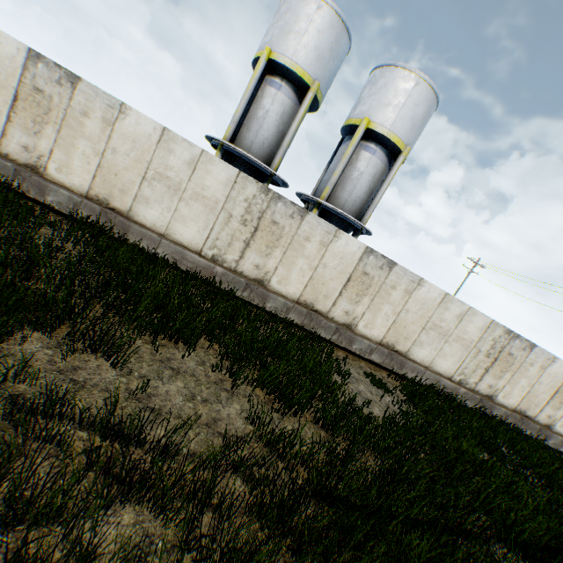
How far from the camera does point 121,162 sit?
27.2 ft

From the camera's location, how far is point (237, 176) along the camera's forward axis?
873cm

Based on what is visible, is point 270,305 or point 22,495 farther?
point 270,305

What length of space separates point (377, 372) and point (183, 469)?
8.93 m

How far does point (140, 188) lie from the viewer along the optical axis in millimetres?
8516

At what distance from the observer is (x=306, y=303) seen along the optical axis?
10.0 m

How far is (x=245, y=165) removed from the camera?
1448cm

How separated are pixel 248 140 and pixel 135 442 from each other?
14.1 m

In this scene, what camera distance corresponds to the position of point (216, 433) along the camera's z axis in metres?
3.95

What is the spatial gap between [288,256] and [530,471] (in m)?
9.86

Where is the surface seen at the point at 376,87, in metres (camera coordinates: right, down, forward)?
(4.87, -10.00, 14.51)

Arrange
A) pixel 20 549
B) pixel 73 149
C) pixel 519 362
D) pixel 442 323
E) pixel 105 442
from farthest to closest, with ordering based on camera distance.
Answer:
pixel 519 362 > pixel 442 323 > pixel 73 149 > pixel 105 442 > pixel 20 549

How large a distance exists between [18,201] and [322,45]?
13842 millimetres

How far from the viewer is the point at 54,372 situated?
11.5 ft

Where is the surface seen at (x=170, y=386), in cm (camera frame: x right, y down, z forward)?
(-170, 161, 431)

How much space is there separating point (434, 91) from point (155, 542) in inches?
744

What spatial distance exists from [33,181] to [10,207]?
1.87 metres

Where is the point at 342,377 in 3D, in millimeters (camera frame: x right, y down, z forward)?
(1692, 2665, 7789)

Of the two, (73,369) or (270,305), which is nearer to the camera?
(73,369)

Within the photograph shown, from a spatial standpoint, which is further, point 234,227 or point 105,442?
point 234,227

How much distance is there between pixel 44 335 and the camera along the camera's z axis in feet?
13.0

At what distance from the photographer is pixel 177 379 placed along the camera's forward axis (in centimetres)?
454

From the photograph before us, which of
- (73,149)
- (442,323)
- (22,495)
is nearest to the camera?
(22,495)
